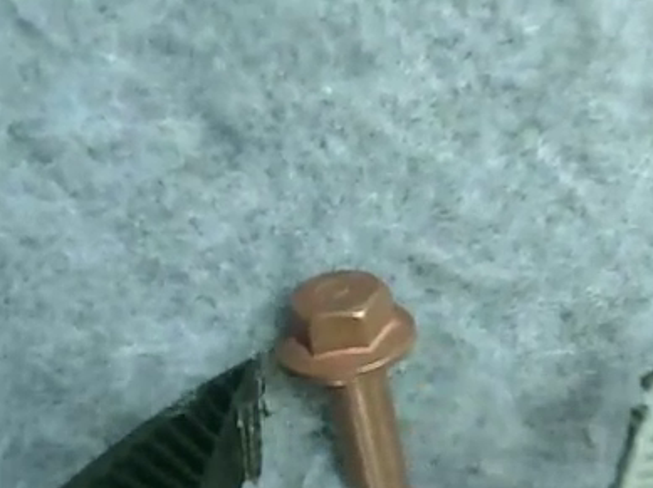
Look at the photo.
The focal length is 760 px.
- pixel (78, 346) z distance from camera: 112 mm
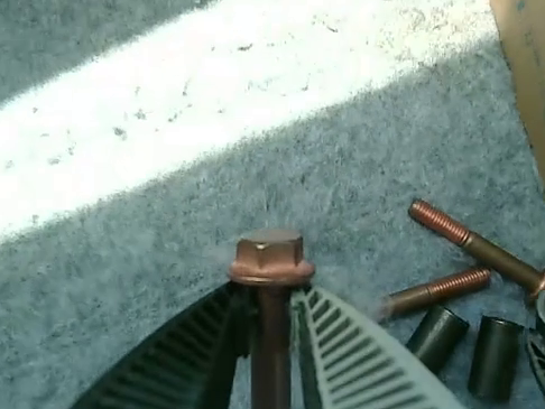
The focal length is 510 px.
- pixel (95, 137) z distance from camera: 249 mm
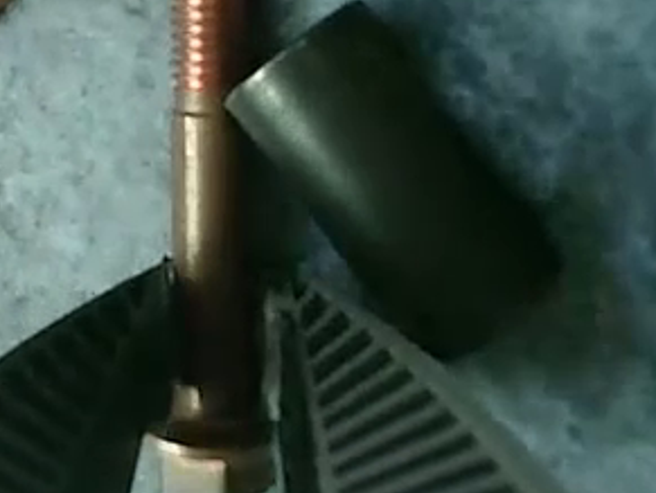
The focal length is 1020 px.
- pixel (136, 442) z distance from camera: 117 mm
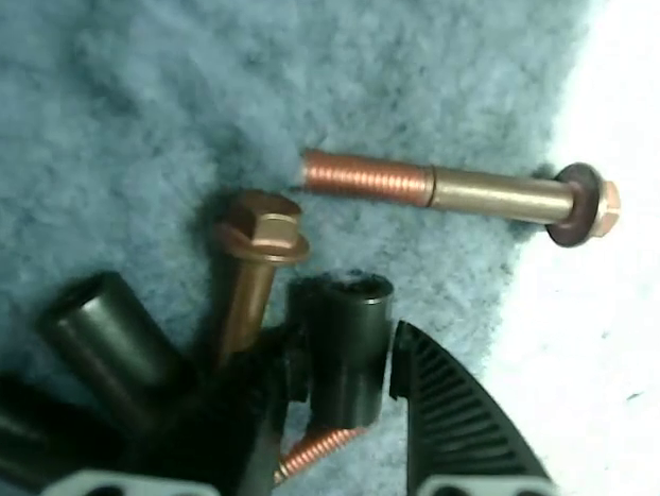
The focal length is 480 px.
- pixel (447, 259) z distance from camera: 121 mm
